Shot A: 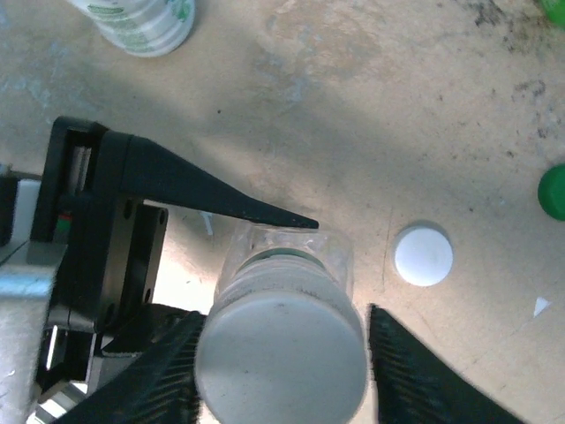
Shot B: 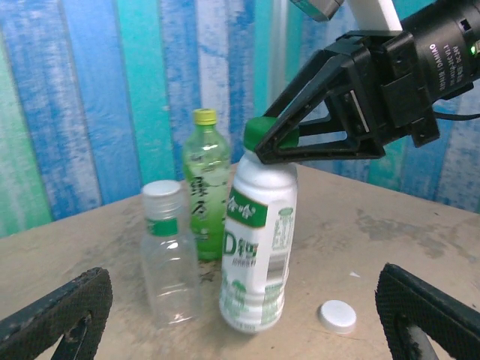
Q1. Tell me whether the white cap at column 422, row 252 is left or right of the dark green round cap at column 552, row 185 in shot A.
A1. left

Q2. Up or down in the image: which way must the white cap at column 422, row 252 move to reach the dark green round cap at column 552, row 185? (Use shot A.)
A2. up

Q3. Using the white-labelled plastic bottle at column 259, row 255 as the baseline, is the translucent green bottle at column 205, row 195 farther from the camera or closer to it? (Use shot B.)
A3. farther

